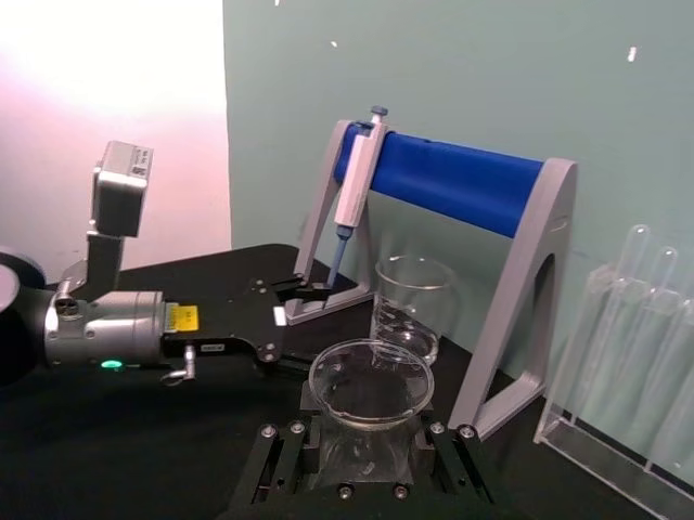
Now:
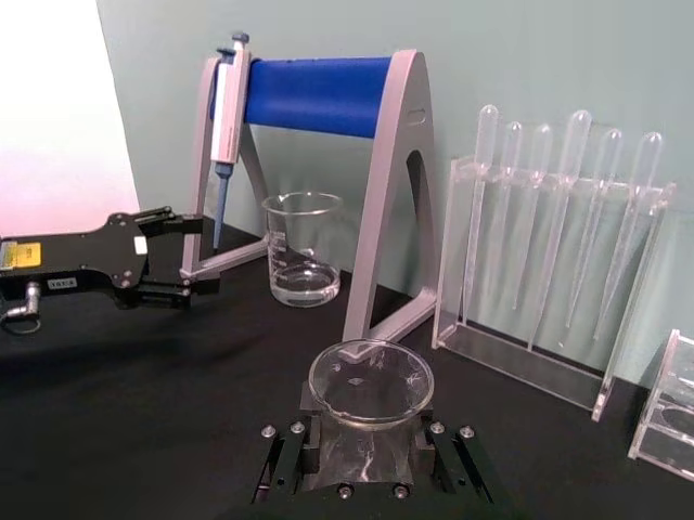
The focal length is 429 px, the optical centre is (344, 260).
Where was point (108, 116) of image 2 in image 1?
[218, 140]
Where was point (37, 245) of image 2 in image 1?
[194, 308]
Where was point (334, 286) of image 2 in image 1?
[433, 353]
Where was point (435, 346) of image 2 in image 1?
[537, 440]
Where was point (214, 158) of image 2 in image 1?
[337, 221]
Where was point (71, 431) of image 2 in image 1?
[197, 479]
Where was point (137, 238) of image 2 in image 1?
[276, 308]
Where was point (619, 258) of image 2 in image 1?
out of view
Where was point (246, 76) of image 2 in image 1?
[379, 147]
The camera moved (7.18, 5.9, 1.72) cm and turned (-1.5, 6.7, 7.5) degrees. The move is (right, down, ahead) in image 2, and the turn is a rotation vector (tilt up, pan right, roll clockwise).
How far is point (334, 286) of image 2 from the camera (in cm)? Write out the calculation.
Same point in image 1: (433, 353)
Lens distortion: small
With the camera's turn undone = (433, 353) rotated by (1.5, -6.7, -7.5) degrees = (392, 331)
Parallax in x = 392 - 334 = 58 px
Pixels from centre = 392 - 344 = 48 px
Depth = (focal length * move right - pixels from centre * move ahead) / parallax = (429 * 7.18 - 48 * 1.72) / 58 = (3080.22 - 82.56) / 58 = 2997.66 / 58 = 51.7 cm
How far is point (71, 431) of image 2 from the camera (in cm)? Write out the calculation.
Same point in image 1: (197, 479)
Lens distortion: small
With the camera's turn undone = (197, 479) rotated by (1.5, -6.7, -7.5) degrees = (172, 495)
Parallax in x = 172 - 71 = 101 px
Pixels from centre = 172 - 344 = -172 px
Depth = (focal length * move right - pixels from centre * move ahead) / parallax = (429 * 7.18 - (-172) * 1.72) / 101 = (3080.22 - (-295.84)) / 101 = 3376.06 / 101 = 33.4 cm
